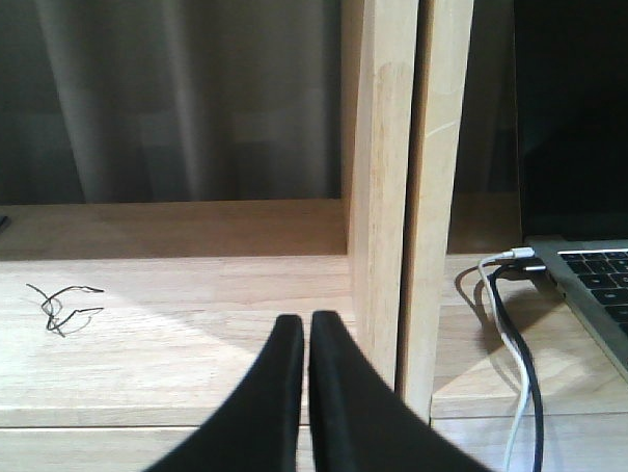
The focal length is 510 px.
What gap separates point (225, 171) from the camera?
0.645m

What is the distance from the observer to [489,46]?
548 millimetres

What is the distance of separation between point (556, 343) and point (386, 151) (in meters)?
0.212

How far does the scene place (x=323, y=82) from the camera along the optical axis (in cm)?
59.6

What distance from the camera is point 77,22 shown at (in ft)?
1.824

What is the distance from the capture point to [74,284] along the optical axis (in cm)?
43.5

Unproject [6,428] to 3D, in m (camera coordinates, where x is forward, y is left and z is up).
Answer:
(0.324, 0.191, -0.119)

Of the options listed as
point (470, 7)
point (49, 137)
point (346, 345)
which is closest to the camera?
point (346, 345)

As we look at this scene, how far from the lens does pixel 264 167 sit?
2.121 ft

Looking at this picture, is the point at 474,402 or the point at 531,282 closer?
the point at 474,402

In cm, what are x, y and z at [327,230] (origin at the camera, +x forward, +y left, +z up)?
(51.3, -1.3, 0.6)

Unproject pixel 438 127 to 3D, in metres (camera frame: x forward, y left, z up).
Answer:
(0.242, -0.058, 0.051)

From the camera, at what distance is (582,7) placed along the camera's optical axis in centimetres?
45.8

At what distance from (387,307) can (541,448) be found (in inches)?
5.29

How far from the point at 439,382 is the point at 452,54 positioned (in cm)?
20.5

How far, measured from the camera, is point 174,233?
515mm

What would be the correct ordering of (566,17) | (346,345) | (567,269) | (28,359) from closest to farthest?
1. (346,345)
2. (28,359)
3. (567,269)
4. (566,17)

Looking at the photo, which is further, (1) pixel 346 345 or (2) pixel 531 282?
(2) pixel 531 282

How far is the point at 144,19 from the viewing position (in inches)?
21.88

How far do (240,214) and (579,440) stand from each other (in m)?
0.361

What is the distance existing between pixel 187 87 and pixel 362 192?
380 millimetres

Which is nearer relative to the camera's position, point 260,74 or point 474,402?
point 474,402

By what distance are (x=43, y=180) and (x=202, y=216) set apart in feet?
0.807
